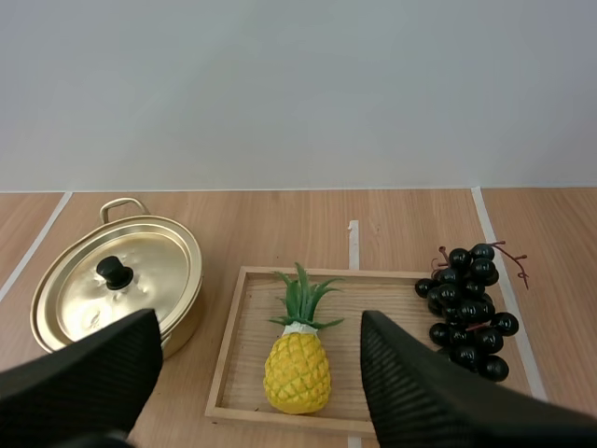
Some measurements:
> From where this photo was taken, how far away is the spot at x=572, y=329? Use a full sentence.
The camera is separated from the spot at x=572, y=329 by 13.9 in.
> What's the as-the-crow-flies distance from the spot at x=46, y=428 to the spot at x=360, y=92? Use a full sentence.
distance from the spot at x=46, y=428 to the spot at x=360, y=92 is roughly 15.6 in
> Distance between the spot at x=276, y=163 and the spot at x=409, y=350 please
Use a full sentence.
The straight-line distance between the spot at x=276, y=163 and the spot at x=409, y=350 is 16.8 in.
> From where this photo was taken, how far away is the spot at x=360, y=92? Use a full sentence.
Looking through the camera, the spot at x=360, y=92 is about 15.7 in away.
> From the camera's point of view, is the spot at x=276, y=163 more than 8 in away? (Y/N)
Y.
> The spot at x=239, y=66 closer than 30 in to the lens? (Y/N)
Y.
